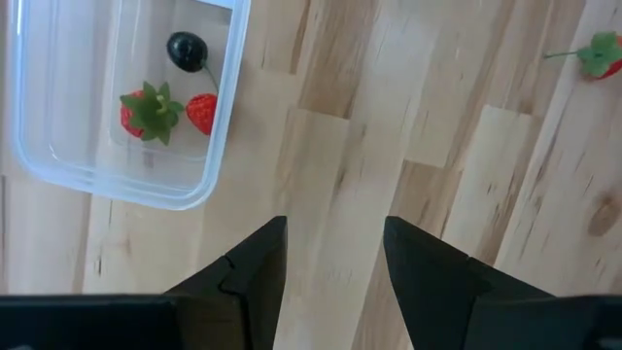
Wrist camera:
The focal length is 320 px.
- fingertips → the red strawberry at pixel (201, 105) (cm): 14.7
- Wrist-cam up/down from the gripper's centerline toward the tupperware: up
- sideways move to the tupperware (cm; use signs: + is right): -17.0
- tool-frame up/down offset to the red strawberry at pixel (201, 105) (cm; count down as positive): -2.9
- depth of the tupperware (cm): 22.0
